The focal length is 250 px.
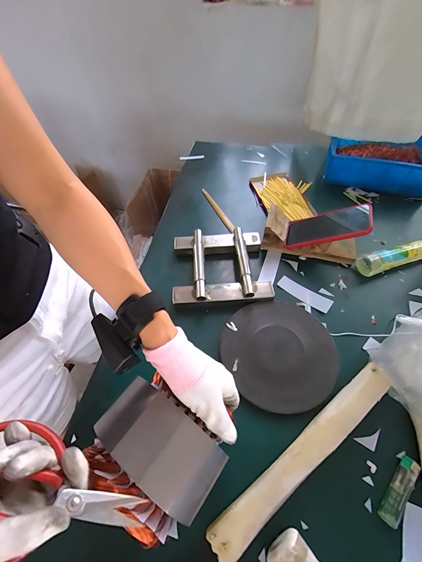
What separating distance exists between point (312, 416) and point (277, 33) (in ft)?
3.573

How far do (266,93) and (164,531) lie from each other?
122.5cm

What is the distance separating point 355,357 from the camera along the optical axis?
0.444m

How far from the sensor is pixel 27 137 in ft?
0.733

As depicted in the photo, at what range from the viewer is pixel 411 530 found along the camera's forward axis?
1.022 feet

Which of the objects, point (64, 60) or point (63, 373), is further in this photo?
point (64, 60)

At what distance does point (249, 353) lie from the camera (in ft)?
1.454

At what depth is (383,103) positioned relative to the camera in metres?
0.646

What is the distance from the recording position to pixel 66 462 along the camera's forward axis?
0.710 ft

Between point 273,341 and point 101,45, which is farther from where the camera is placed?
point 101,45

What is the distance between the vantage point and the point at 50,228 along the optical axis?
283 mm

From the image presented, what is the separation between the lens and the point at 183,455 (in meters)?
0.252

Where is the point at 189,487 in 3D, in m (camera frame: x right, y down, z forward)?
(-0.021, 0.202, 0.244)

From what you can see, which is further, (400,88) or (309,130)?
(309,130)

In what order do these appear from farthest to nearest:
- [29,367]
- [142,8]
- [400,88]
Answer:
[142,8]
[400,88]
[29,367]

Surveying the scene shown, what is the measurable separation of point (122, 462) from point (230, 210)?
566 mm

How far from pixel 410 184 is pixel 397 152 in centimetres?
9.8

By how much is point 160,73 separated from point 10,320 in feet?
4.955

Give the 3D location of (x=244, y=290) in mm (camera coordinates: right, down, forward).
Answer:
(65, 20, 493)

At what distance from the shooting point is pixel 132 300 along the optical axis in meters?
0.269

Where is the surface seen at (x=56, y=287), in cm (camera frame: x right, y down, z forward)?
(-25.1, 1.2, 41.0)

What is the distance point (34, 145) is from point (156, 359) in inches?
9.18

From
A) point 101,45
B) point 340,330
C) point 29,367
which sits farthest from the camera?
point 101,45
